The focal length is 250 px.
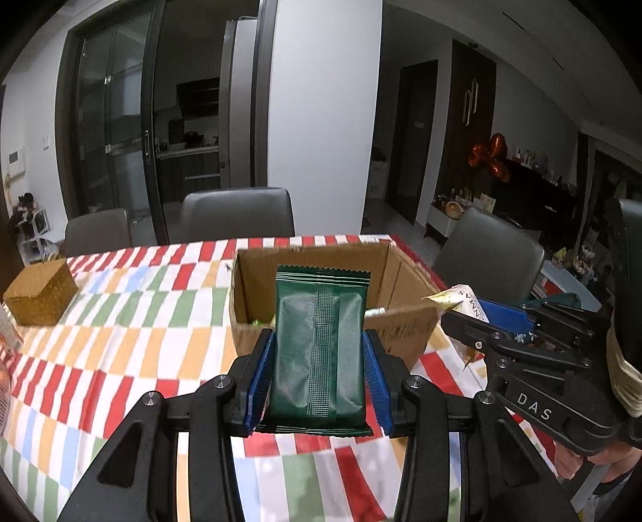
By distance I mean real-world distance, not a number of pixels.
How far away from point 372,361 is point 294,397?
39mm

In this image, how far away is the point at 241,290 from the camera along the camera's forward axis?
0.319 meters

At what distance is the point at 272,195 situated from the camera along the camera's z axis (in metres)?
0.760

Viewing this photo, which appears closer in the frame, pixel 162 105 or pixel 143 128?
pixel 143 128

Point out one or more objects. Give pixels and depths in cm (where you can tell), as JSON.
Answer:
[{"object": "dark green crimped snack packet", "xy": [318, 353], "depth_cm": 11.3}, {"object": "open brown cardboard box", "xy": [405, 321], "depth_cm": 24.4}, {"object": "woven tan lidded basket", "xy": [40, 297]}]

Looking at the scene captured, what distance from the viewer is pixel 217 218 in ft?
2.403

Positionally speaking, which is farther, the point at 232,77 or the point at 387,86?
the point at 387,86

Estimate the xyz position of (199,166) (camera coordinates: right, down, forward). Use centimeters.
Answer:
(-159.7, -143.6, 283.4)

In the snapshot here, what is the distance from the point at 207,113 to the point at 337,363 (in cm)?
376.0

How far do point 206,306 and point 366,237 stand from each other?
19.41 inches

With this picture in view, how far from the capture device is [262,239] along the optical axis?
66.9cm

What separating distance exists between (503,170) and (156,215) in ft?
10.234

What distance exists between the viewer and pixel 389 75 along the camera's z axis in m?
2.556

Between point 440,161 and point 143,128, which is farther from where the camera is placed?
point 440,161

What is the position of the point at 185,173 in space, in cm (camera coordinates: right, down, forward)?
(-180.6, -136.8, 283.1)

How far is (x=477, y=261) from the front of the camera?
720 millimetres

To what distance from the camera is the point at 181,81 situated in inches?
86.02

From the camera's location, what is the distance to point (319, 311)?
125 mm
